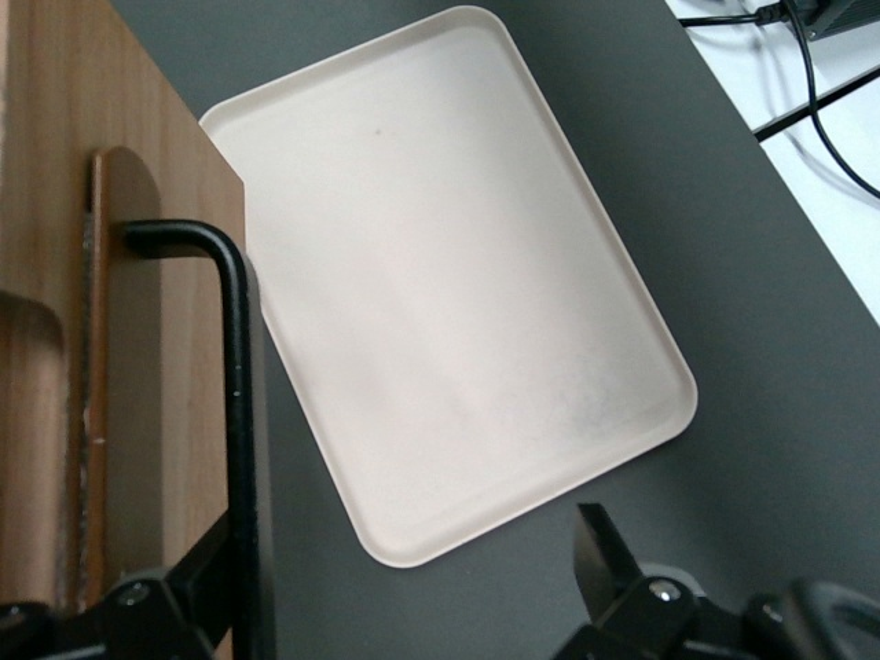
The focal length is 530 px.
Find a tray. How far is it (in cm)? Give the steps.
Pixel: (481, 356)
Opposite edges: (327, 61), (546, 499)
Size in pixels = √((546 − 327)² + (499 − 61)²) = 490 px
True size ≈ 38.9 cm
Depth = focal length × true size / size in pixels = 530 × 38.9 / 490 = 42.1 cm
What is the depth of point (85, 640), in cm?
9.4
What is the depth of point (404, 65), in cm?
43.7
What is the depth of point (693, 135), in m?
0.434
